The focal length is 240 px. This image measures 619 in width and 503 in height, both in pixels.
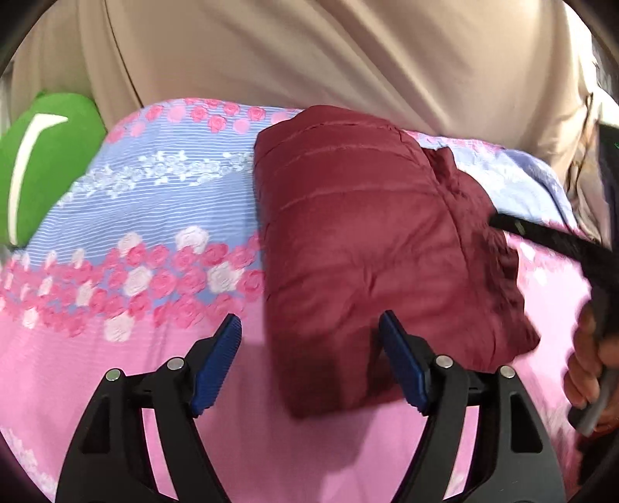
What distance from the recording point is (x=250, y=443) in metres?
0.126

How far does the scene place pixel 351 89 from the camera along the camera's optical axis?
1.211 feet

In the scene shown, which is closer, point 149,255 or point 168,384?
point 168,384

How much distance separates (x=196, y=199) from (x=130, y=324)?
18.4 centimetres

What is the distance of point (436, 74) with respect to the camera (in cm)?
32.0

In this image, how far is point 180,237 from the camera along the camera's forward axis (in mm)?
251

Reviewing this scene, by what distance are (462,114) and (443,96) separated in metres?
0.079

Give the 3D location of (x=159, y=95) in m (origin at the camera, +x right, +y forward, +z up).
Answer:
(-0.289, 0.318, 0.305)

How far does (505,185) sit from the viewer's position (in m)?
0.387

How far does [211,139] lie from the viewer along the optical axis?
1.150 ft

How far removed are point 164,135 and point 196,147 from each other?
0.219ft

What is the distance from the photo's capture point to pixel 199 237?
25.6cm

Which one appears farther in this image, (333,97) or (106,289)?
(333,97)

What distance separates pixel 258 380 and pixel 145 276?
0.163 m

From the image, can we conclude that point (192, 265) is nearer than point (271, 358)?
No

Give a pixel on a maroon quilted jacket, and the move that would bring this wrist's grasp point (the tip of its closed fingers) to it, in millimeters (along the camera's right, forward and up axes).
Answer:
[368,231], offset (42, 34, 49)

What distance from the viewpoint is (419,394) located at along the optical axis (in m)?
0.063

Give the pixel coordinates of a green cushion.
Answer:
(42,163)

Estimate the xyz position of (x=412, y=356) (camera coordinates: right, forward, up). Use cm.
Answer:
(4.0, 7.8, -4.0)
